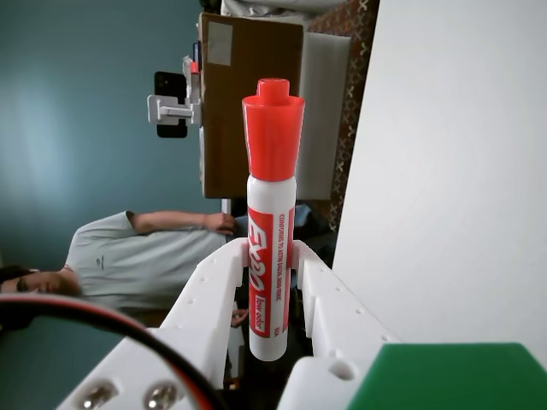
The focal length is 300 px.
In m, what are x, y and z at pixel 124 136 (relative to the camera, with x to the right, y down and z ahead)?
(-1.247, -0.612, 2.517)

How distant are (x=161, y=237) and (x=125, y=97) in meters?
1.452

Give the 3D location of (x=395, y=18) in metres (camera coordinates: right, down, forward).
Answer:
(0.147, -0.227, 0.355)

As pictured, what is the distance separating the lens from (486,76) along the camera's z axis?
243 mm

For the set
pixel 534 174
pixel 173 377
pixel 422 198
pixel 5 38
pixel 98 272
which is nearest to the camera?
pixel 173 377

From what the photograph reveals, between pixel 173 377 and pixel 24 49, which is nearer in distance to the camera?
pixel 173 377

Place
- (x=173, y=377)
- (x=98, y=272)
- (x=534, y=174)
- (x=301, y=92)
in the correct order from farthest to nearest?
(x=98, y=272) > (x=301, y=92) > (x=534, y=174) > (x=173, y=377)

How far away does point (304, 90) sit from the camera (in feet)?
2.540

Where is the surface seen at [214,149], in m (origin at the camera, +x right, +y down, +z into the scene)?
(-0.159, -0.164, 0.814)

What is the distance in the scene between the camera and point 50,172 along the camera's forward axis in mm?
2458

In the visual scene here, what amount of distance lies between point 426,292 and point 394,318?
0.072 metres

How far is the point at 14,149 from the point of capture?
235.2cm

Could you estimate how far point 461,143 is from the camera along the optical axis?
0.269 m

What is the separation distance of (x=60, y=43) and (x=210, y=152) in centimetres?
230.0

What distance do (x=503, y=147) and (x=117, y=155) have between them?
9.143 feet

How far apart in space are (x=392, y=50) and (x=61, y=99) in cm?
276.5

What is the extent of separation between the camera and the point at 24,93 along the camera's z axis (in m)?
2.262

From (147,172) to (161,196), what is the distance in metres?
0.241

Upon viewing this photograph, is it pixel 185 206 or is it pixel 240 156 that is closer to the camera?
pixel 240 156

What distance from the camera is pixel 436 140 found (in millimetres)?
297

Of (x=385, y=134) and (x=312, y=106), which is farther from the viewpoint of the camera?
(x=312, y=106)

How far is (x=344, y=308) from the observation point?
0.301ft

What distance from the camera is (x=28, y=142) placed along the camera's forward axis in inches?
92.95
